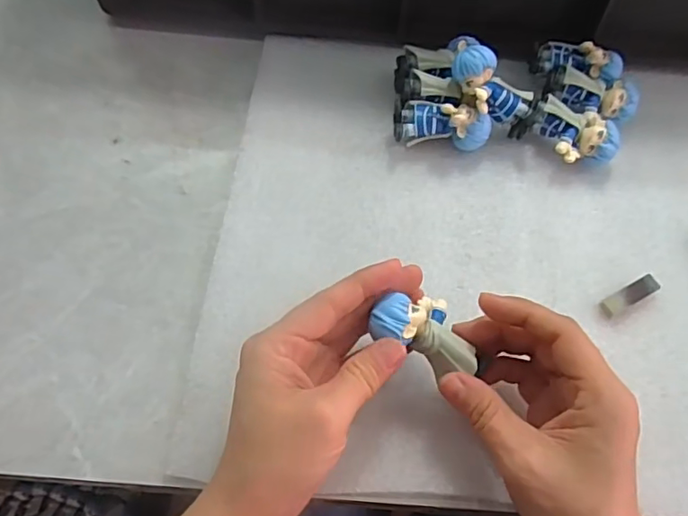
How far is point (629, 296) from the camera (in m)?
0.330
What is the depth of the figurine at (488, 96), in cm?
35.9
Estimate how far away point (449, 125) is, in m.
0.356
